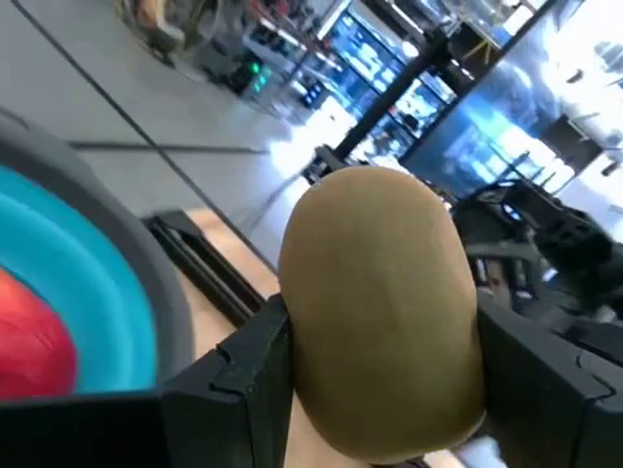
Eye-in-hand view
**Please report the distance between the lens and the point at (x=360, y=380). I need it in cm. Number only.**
8.9

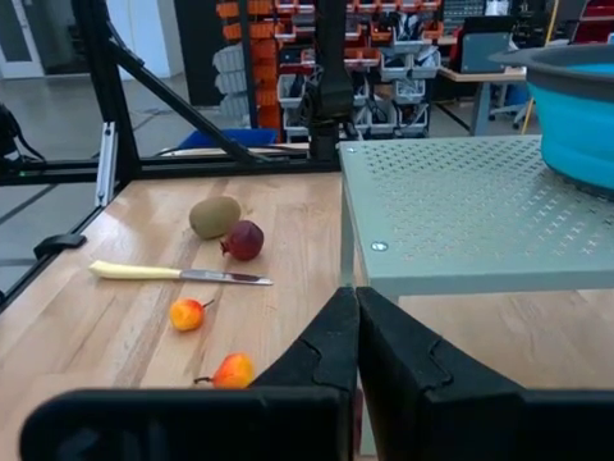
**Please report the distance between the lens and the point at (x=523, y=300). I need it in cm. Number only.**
42.4

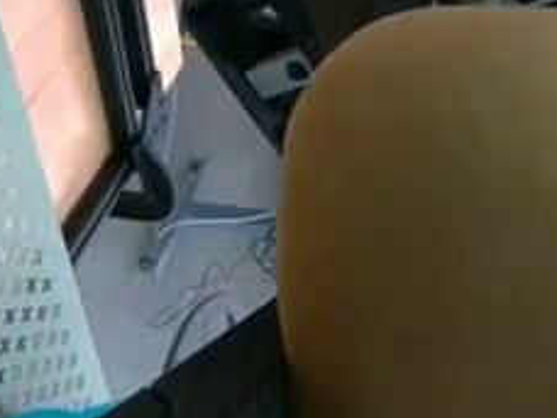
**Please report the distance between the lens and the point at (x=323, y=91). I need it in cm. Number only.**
8.5

